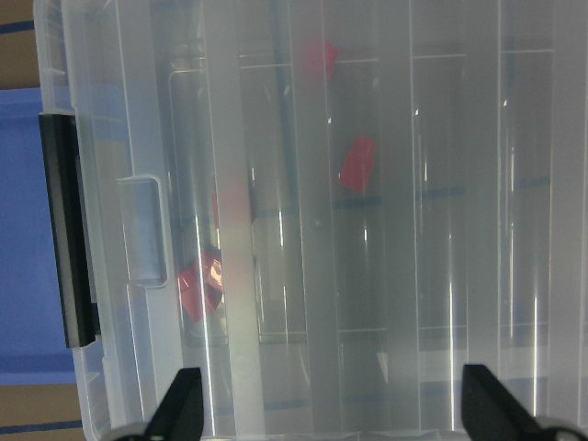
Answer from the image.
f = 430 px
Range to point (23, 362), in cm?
about 50.7 centimetres

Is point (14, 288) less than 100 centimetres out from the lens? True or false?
true

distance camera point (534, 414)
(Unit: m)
about 0.283 metres

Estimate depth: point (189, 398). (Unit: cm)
about 13.0 centimetres

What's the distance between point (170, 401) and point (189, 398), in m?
about 0.008 metres

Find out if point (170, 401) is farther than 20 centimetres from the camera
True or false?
false

